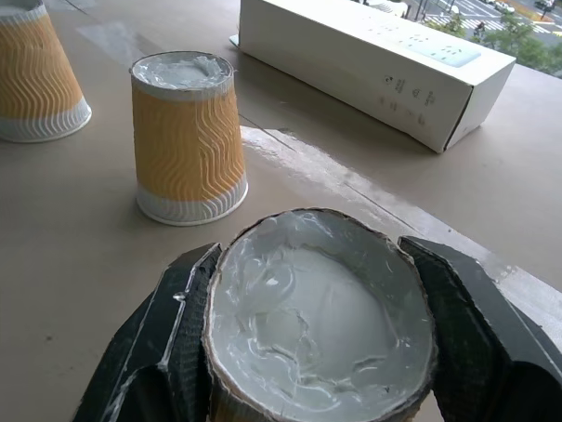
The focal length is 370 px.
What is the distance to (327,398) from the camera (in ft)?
0.228

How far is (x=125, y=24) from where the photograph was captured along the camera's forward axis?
0.455 meters

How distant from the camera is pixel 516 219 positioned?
247 millimetres

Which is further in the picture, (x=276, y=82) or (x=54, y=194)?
(x=276, y=82)

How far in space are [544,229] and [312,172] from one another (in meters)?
0.158

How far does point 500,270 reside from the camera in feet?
0.697

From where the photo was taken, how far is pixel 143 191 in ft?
0.719

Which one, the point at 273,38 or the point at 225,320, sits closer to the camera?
the point at 225,320

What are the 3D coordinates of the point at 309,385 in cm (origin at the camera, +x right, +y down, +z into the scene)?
(0.6, 3.4, 7.2)

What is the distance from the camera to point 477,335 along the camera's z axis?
2.53 inches

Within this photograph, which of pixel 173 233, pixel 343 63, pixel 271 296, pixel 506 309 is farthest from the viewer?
pixel 343 63

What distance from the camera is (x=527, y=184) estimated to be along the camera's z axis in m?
0.277

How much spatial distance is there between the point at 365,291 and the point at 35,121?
10.91 inches

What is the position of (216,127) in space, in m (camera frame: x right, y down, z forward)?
(-0.034, -0.044, 0.195)

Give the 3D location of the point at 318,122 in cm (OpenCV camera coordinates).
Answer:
(3.2, -7.7, 32.2)

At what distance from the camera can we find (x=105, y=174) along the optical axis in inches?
9.67

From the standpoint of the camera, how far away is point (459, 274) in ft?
0.245

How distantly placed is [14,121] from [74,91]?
4.7cm

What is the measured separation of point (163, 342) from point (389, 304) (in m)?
0.050

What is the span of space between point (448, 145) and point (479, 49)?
0.098 m

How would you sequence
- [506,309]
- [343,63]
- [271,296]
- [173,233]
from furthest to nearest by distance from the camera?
[343,63], [173,233], [271,296], [506,309]

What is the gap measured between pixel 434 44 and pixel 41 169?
0.325 m

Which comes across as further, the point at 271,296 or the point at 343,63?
the point at 343,63
